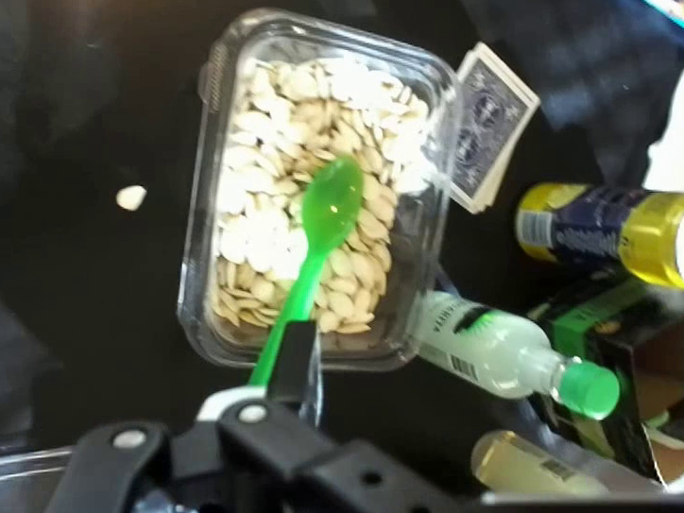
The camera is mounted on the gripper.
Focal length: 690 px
[request] Point (458, 309) vs point (626, 113), which is nearer the lens?
[reply] Point (458, 309)
[request] How far from the camera would you say point (229, 460) is?
[reply] Roughly 0.111 meters
[request] Tell me: point (555, 449) or point (291, 260), which is nearer the camera?
[reply] Point (291, 260)
[request] Range to point (33, 401)?
[reply] Roughly 0.387 meters
[request] Is distance camera to point (634, 503) smaller than 0.2 meters? Return a boolean.
[reply] True
